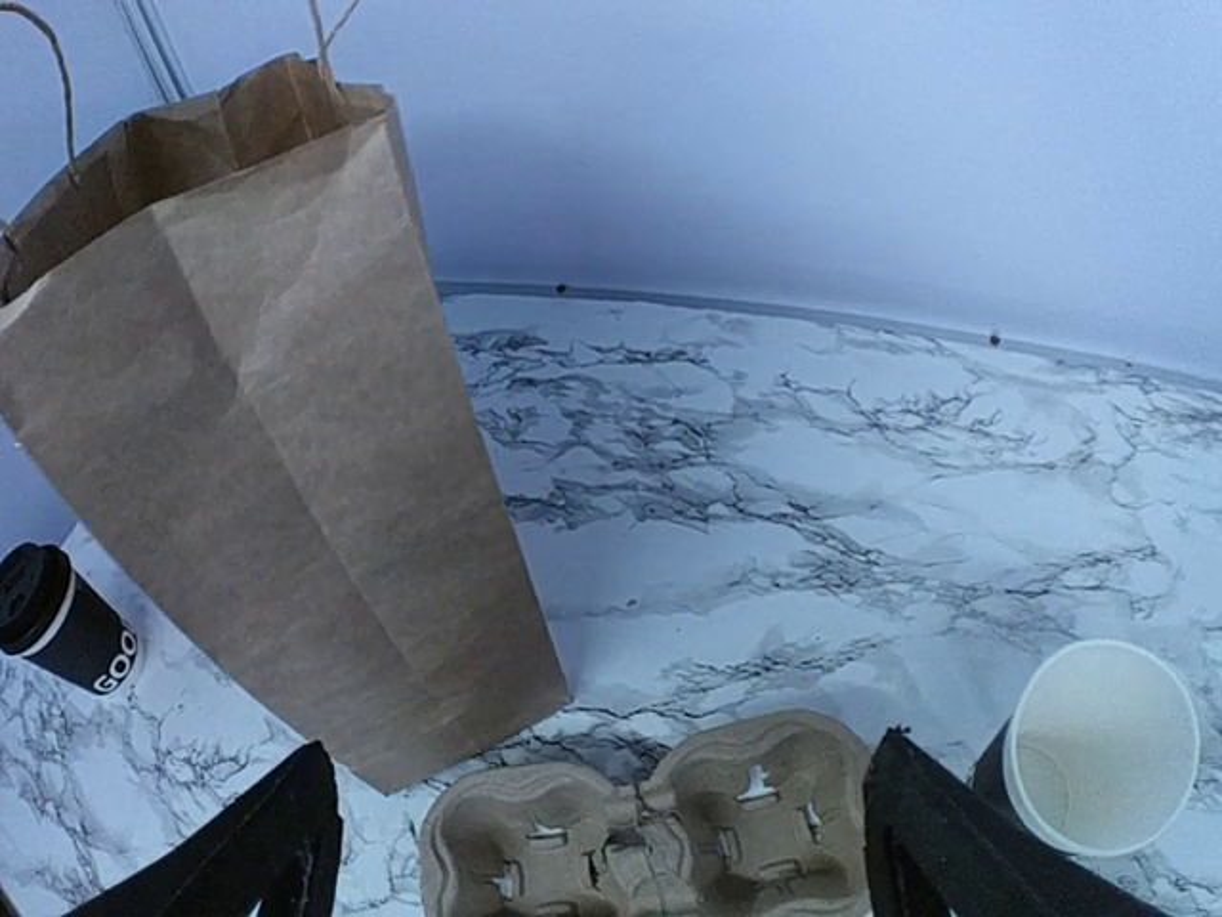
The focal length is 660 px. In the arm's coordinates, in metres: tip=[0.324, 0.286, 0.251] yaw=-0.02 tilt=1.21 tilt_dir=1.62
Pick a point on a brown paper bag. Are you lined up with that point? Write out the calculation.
Brown paper bag: pixel (231, 381)
Spot straight below the gripper: (689, 888)
Error right in the image ≈ -0.091 m
Error up in the image ≈ 0.092 m
Image right, in the arm's axes = (cos(yaw), sin(yaw)) = (cos(-0.02), sin(-0.02)) = (1.000, -0.020)
Image up, in the arm's axes = (-sin(yaw), cos(yaw)) = (0.020, 1.000)
Move = error right × image right + error up × image up = -0.091 × (1.000, -0.020) + 0.092 × (0.020, 1.000) = (-0.089, 0.094) m
Target = tip + move = (0.324, 0.286) + (-0.089, 0.094) = (0.235, 0.380) m
Distance to move = √((-0.089)² + 0.094²) = 0.129 m
Lined up (within 0.02 m)? 0.129 ≥ 0.02, so no
